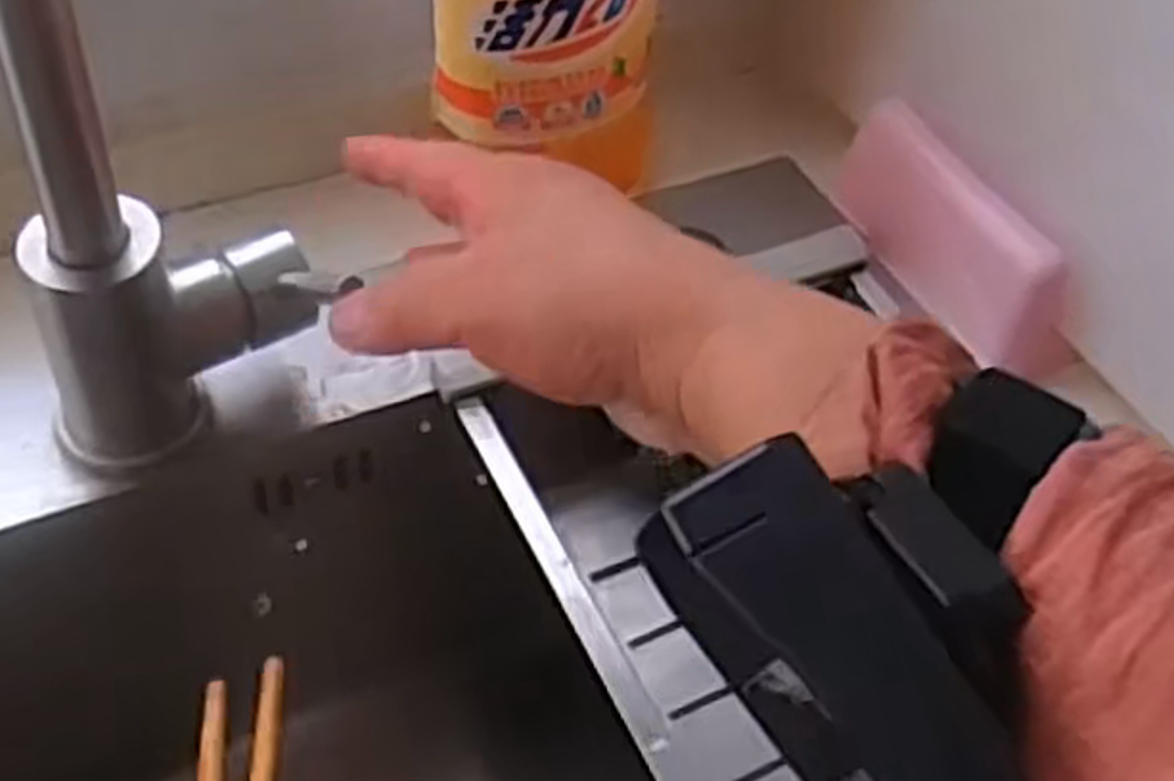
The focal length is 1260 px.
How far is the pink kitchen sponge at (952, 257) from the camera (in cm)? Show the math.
Edges: (850, 145), (1068, 351)
Real size ≈ 12.9 cm
Size in the image = sqrt((1068 - 850)^2 + (351 - 145)^2) = 300 px
Distance from the camera = focal length * real size / size in the image = 1260 * 12.9 / 300 = 54.2 cm
